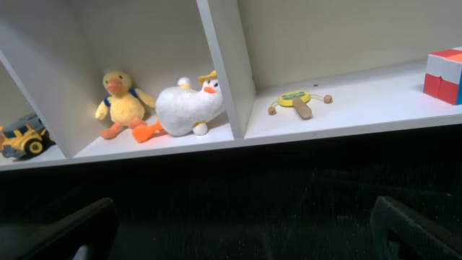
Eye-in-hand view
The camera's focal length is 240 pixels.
Project the fingertip-to-round yellow cat-face rattle vector onto the approach axis: how long is it?
A: 0.287 metres
B: 0.566 metres
A
how to center the jaws on the multicoloured puzzle cube? left or right, up or down, how much
A: 0.249 metres right, then 0.002 metres up
B: 0.249 metres left, then 0.002 metres up
A
Please check if the fingers are aligned to the round yellow cat-face rattle within 0.05 metres.
A: Yes
B: No
B
